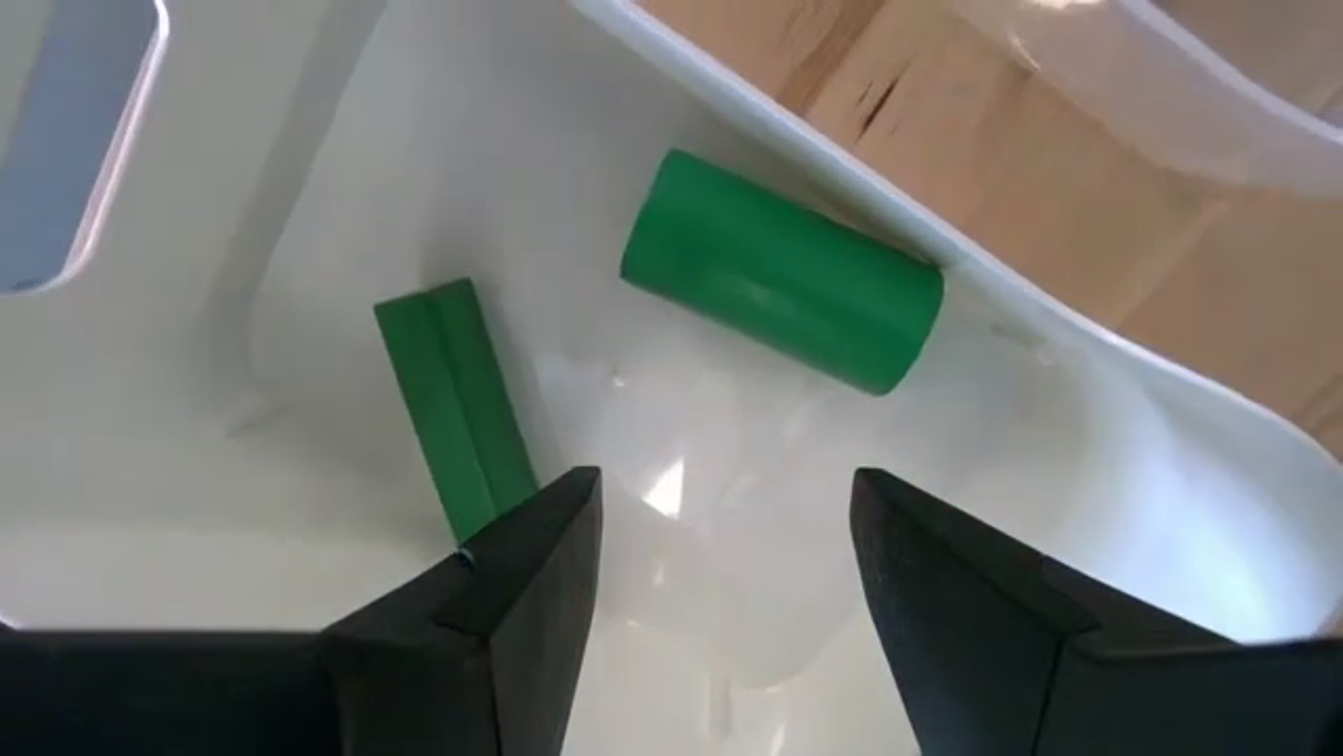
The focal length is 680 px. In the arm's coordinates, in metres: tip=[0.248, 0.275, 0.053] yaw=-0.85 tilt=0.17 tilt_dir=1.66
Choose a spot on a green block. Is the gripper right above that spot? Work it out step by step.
Green block: at (431, 324)
Going straight down, the gripper lands at: (751, 398)
Offset right in the image ≈ -0.069 m
Offset up in the image ≈ 0.021 m
Image right, in the arm's axes = (cos(yaw), sin(yaw)) = (cos(-0.85), sin(-0.85)) = (0.660, -0.751)
Image up, in the arm's axes = (-sin(yaw), cos(yaw)) = (0.751, 0.660)
Move = offset right × image right + offset up × image up = -0.069 × (0.660, -0.751) + 0.021 × (0.751, 0.660) = (-0.030, 0.066) m
Target = tip + move = (0.248, 0.275) + (-0.030, 0.066) = (0.218, 0.341) m
Length of the move = √((-0.030)² + 0.066²) = 0.072 m
Lined up (within 0.02 m)? 0.072 ≥ 0.02, so no
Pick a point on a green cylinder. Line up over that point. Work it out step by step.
Green cylinder: at (743, 255)
Going straight down, the gripper lands at: (751, 398)
Offset right in the image ≈ -0.001 m
Offset up in the image ≈ 0.037 m
Image right, in the arm's axes = (cos(yaw), sin(yaw)) = (cos(-0.85), sin(-0.85)) = (0.660, -0.751)
Image up, in the arm's axes = (-sin(yaw), cos(yaw)) = (0.751, 0.660)
Move = offset right × image right + offset up × image up = -0.001 × (0.660, -0.751) + 0.037 × (0.751, 0.660) = (0.027, 0.025) m
Target = tip + move = (0.248, 0.275) + (0.027, 0.025) = (0.275, 0.300) m
Length of the move = √(0.027² + 0.025²) = 0.037 m
Lined up already (within 0.02 m)? 0.037 ≥ 0.02, so no
